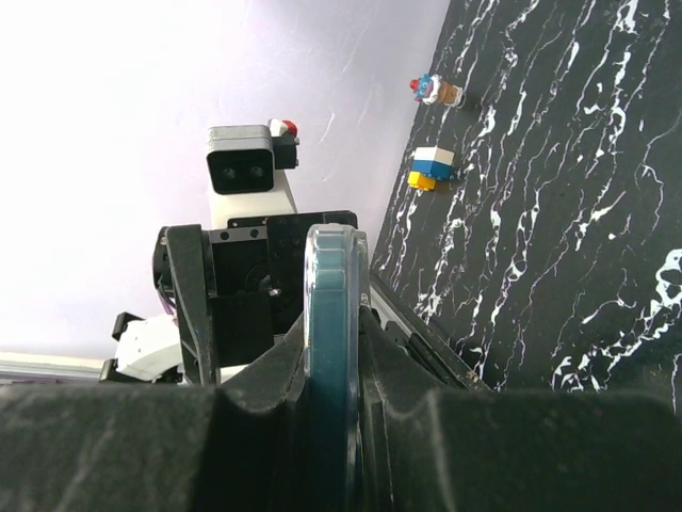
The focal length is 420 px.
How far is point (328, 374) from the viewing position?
0.280 ft

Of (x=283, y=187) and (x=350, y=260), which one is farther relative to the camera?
(x=283, y=187)

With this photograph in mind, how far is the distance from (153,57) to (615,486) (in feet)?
2.628

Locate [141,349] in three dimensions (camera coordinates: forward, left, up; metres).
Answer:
(0.484, 0.234, -0.104)

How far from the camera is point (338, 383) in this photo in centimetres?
8.5

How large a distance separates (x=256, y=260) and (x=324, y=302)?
0.702 feet

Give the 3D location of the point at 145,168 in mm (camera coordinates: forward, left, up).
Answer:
(724, 342, 161)

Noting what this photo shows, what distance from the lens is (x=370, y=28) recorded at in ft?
2.433

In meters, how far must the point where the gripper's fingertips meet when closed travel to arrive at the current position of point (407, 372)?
0.064

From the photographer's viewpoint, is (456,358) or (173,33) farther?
(173,33)

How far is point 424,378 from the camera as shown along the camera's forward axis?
0.084 metres

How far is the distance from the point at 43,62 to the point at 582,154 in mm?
761

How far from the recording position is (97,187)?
714 millimetres

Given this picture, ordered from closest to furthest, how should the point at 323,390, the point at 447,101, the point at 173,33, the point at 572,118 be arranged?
the point at 323,390 → the point at 572,118 → the point at 447,101 → the point at 173,33

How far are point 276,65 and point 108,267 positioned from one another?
473 millimetres

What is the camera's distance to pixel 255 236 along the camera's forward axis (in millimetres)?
284

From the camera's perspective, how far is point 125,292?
0.784m

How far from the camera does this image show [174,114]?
2.326ft

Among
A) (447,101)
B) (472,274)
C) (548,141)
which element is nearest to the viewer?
(548,141)

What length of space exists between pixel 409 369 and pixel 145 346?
1.537 ft

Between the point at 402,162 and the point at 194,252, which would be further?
the point at 402,162

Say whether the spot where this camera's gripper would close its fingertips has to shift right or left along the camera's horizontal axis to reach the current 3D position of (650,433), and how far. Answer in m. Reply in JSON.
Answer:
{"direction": "right", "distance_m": 0.025}

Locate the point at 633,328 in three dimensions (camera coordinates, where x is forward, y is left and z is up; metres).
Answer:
(0.323, -0.229, -0.053)

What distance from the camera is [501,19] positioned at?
561mm

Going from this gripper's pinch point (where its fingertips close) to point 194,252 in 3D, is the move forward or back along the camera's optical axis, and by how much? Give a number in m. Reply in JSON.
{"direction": "forward", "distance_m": 0.111}

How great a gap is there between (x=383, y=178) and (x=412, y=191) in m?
0.131

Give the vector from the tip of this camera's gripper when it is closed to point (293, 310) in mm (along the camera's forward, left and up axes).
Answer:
(146, 32, -16)
